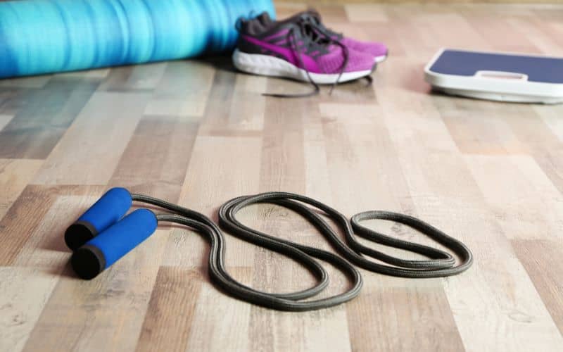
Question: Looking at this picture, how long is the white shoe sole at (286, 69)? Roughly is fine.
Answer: 22 centimetres

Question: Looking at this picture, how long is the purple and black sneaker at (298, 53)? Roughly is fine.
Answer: 22 centimetres

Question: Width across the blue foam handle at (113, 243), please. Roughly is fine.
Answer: 4 centimetres

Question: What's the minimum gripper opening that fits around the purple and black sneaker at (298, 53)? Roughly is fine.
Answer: 10 centimetres

